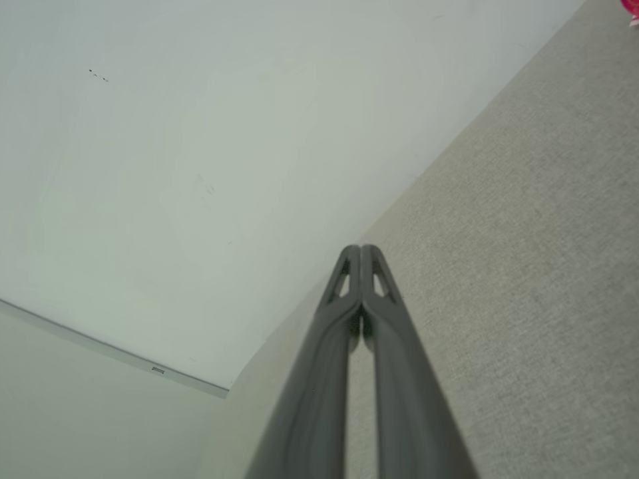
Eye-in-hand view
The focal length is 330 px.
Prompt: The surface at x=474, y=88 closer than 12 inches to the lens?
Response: no

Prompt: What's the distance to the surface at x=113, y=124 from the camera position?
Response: 25.8 inches.

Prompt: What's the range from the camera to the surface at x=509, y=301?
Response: 7.7 inches, roughly.

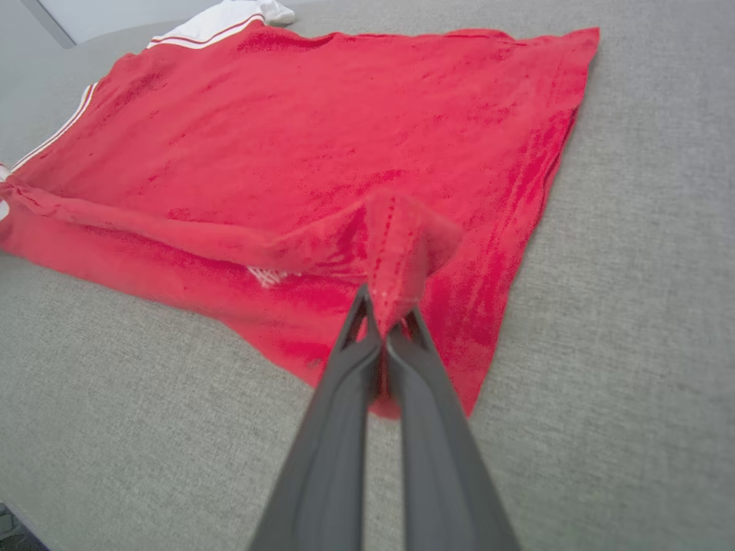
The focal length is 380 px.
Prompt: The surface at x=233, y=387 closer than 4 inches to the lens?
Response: no

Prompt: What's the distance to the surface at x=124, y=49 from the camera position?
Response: 18.1 inches.

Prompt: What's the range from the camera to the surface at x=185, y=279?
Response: 8.2 inches, roughly.

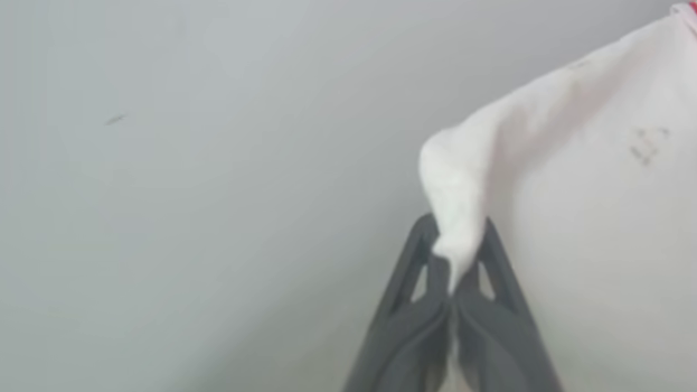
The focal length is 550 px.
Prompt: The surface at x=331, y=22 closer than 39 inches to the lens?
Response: yes

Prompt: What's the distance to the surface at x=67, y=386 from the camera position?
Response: 22.5 inches.

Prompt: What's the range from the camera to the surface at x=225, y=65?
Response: 16.1 inches, roughly.

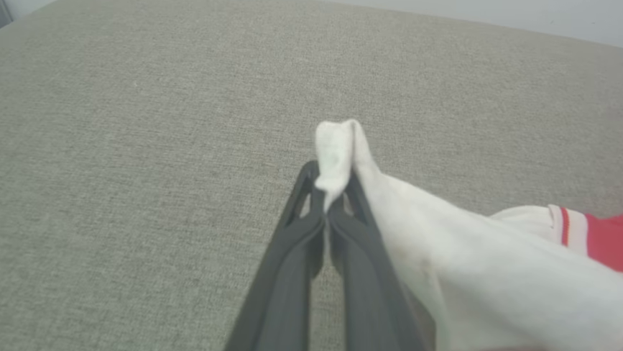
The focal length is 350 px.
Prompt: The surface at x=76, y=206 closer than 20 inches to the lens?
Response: yes

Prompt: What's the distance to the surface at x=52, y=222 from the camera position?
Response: 7.2 inches.

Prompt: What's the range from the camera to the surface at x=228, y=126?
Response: 9.0 inches, roughly.

